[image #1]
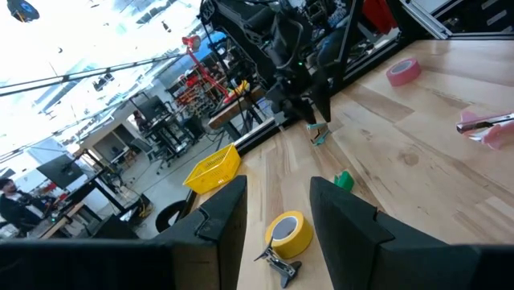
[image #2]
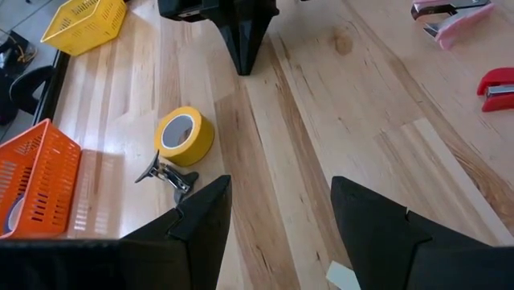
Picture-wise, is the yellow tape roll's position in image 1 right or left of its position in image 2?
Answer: Right
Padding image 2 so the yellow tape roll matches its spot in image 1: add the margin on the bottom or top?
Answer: Top
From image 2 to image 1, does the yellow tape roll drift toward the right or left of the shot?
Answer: Right
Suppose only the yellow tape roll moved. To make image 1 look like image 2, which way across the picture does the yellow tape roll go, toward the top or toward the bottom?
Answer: Toward the top
